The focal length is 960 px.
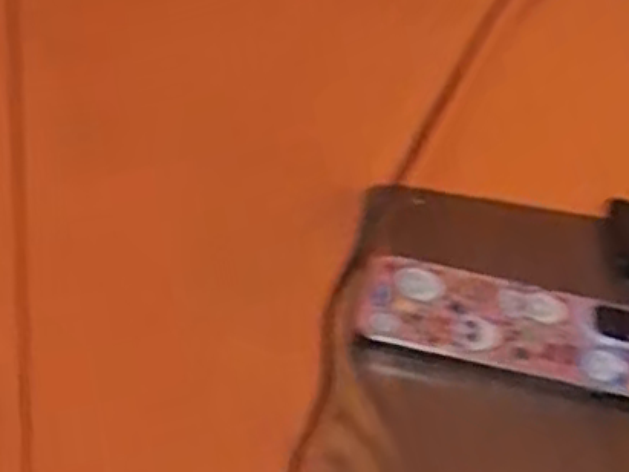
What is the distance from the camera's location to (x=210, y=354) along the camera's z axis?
0.711 meters

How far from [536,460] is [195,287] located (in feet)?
1.009

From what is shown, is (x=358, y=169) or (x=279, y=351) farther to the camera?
(x=279, y=351)

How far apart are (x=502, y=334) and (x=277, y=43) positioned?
0.167 metres

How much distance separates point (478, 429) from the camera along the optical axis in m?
0.410

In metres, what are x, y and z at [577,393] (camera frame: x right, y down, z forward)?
(0.116, 0.069, 0.424)

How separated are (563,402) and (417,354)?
6.7 cm

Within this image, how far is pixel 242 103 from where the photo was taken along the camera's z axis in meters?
0.463

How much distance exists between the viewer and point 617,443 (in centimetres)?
40.3

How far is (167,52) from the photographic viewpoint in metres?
0.396

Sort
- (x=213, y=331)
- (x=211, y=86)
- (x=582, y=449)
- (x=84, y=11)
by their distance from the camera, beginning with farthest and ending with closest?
(x=213, y=331) > (x=211, y=86) > (x=582, y=449) > (x=84, y=11)

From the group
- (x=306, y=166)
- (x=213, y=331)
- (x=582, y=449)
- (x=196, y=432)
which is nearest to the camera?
(x=582, y=449)

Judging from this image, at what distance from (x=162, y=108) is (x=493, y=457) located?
215 mm

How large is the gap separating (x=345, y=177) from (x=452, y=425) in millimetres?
191

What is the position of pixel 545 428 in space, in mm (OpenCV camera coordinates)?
(98, 81, 409)

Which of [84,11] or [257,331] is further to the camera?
[257,331]

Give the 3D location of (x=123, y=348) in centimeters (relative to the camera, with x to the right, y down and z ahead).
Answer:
(-14.0, 8.2, 71.2)

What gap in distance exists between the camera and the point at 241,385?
2.422 ft

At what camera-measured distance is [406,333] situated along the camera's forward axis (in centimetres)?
44.3

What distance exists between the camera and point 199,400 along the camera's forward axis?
745 millimetres

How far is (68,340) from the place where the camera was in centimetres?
70.5

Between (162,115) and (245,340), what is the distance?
0.273 metres

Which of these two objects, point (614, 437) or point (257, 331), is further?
point (257, 331)
